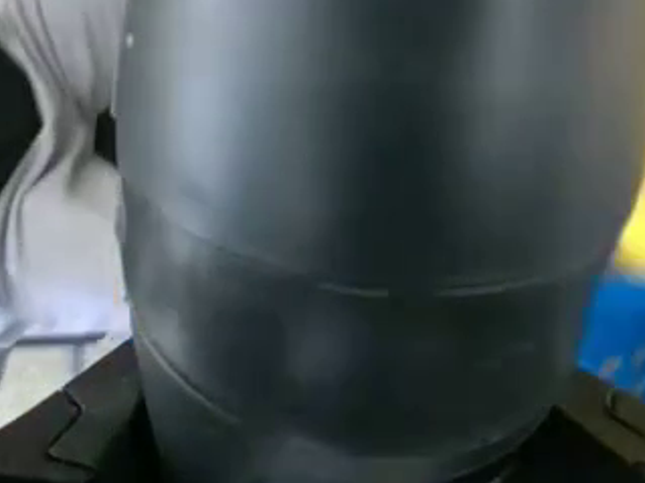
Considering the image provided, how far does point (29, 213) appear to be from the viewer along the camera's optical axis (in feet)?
2.02

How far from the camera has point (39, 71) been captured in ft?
2.10

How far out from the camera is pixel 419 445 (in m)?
0.06

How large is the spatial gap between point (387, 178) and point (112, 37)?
0.68 meters

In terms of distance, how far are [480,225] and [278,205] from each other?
1.4 cm

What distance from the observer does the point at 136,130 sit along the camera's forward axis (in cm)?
5.3

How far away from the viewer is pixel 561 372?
0.06m

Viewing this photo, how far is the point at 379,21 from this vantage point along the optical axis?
0.137ft

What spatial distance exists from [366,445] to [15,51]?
0.69m

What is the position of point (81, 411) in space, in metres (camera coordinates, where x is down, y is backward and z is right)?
(0.018, -0.067, -0.025)

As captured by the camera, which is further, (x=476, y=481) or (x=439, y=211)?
(x=476, y=481)

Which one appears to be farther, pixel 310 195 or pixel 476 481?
pixel 476 481

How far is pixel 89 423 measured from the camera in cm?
6.4

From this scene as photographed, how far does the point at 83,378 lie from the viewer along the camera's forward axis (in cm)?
7.5

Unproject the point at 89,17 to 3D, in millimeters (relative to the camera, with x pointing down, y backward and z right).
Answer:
(-229, -638, -238)

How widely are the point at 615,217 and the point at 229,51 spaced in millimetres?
33

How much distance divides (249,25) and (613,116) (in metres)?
0.03

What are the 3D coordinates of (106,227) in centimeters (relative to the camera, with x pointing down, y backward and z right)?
(-1.3, -60.8, -20.8)

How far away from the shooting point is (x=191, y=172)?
0.05 meters

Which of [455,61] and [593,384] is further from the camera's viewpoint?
[593,384]
